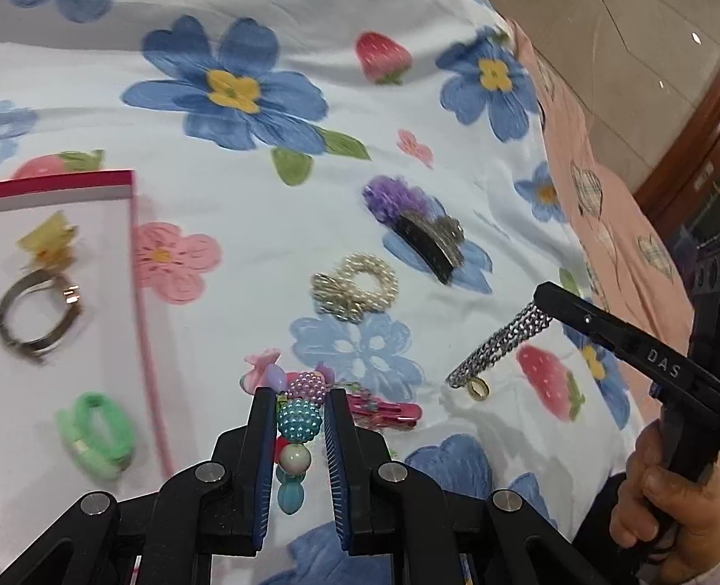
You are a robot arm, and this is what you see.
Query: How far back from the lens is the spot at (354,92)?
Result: Approximately 568mm
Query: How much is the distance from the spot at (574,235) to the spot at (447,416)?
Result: Approximately 515mm
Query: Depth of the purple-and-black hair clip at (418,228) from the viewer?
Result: Approximately 412mm
